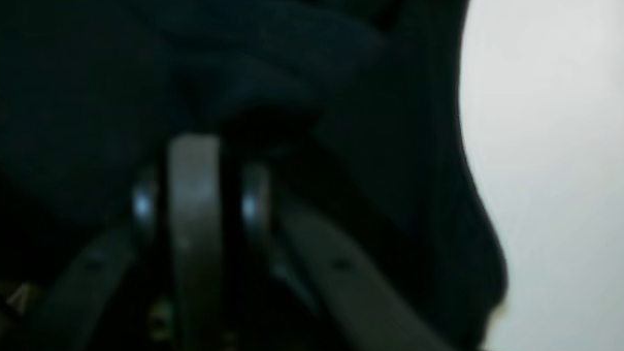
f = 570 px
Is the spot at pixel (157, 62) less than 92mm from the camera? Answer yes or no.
no
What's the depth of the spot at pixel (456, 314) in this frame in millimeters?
Estimated at 177mm.
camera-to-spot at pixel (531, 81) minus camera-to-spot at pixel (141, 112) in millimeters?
57mm more distance.
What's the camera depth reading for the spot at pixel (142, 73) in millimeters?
I'd say 152mm.
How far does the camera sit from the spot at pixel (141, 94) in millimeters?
151mm from the camera.
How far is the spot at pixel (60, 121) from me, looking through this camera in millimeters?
Close to 142mm.
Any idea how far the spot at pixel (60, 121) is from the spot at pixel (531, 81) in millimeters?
That's roughly 154mm.
